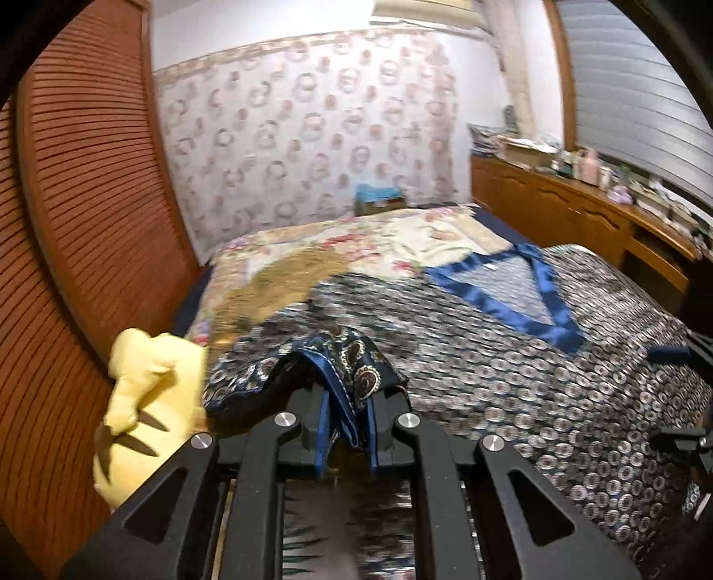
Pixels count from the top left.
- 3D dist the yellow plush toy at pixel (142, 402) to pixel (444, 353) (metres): 0.5
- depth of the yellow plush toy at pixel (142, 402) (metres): 0.3
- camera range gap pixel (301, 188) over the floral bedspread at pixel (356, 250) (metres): 0.8
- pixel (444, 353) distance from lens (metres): 0.3
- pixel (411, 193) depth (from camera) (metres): 2.0
